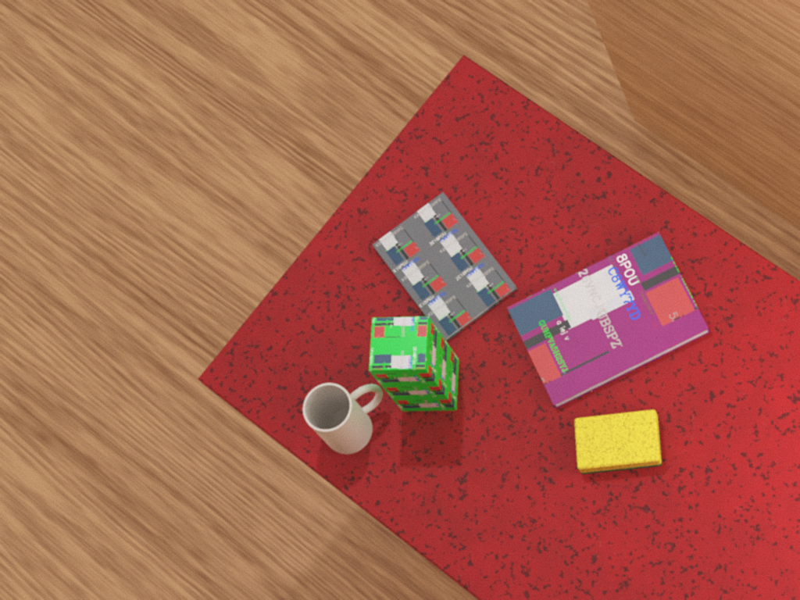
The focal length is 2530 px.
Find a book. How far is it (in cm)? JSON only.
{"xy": [444, 266], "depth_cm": 342.5}
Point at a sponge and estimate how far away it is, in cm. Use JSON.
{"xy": [618, 441], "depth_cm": 326.7}
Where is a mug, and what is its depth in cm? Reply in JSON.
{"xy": [341, 416], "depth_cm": 339.8}
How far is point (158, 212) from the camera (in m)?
4.35
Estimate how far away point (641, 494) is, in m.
3.27
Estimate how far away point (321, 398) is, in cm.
333.9
